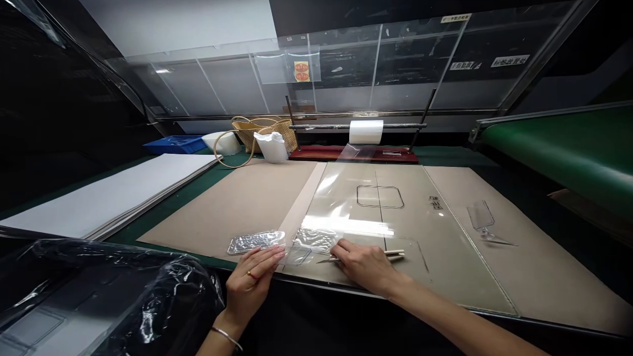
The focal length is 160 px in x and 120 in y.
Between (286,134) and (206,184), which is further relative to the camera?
(286,134)

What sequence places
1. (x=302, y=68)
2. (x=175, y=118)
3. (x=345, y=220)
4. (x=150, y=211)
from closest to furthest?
(x=345, y=220)
(x=150, y=211)
(x=302, y=68)
(x=175, y=118)

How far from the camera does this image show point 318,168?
0.598 m

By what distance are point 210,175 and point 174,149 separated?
1.363ft

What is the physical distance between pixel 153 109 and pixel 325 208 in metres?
1.098

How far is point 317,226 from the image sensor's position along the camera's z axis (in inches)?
14.38

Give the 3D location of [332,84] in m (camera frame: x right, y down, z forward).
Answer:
(0.059, -0.454, 0.586)

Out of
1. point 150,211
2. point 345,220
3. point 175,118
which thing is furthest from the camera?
point 175,118

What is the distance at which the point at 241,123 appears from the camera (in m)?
0.730

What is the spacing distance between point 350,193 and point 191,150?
34.63 inches

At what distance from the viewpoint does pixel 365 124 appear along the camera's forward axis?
21.60 inches

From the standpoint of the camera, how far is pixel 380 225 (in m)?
0.356

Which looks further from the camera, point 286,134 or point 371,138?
point 286,134

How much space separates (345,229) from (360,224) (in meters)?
0.039

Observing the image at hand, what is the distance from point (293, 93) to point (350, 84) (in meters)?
0.223

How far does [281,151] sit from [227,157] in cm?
29.4

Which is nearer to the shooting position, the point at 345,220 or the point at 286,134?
the point at 345,220

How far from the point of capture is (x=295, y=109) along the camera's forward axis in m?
0.701

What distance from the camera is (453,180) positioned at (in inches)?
19.25

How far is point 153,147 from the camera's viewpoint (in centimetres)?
85.2

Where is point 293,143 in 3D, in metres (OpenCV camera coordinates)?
(-0.098, -0.200, 0.703)

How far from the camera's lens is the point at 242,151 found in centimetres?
81.3

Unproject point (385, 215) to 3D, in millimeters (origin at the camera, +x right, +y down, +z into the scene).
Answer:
(168, 121, 382)
